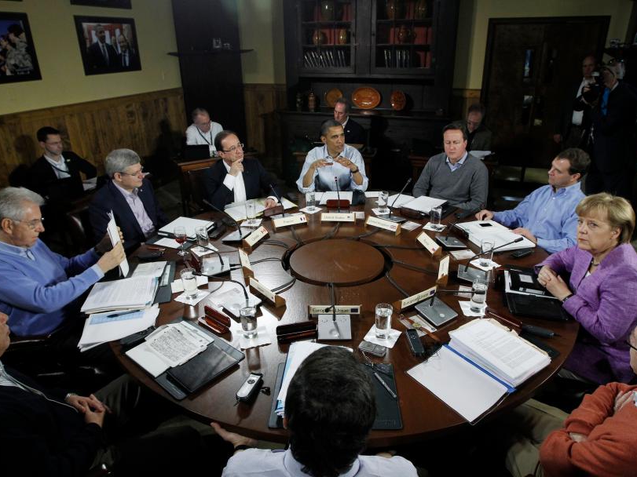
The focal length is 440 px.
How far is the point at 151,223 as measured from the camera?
3.06 m

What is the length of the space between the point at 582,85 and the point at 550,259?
3673 mm

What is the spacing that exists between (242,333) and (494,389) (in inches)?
37.1

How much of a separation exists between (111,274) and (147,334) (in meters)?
0.76

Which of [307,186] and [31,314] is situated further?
[307,186]

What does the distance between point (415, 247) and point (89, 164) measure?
11.6ft

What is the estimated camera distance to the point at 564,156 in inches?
102

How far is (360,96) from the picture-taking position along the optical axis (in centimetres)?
600

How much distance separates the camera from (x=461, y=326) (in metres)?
1.70

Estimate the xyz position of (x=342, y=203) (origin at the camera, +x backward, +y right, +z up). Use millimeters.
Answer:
(-2958, 161, 237)

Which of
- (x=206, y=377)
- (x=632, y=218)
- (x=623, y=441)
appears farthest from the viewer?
(x=632, y=218)

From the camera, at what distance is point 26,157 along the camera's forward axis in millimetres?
4148

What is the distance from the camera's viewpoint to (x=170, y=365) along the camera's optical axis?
1567 mm

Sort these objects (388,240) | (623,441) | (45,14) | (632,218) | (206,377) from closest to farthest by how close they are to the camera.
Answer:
(623,441) < (206,377) < (632,218) < (388,240) < (45,14)

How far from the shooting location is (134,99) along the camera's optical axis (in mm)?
5312

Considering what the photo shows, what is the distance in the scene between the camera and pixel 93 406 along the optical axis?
1707 mm

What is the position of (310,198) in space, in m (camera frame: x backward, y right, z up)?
(-2.89, -0.05, 0.27)

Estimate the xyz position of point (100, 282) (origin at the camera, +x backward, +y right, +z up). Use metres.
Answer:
(-2.21, -1.11, -0.22)

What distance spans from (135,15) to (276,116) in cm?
230

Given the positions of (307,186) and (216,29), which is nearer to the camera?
(307,186)

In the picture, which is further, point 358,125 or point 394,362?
point 358,125

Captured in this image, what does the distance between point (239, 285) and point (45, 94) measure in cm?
357

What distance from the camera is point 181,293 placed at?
6.60ft
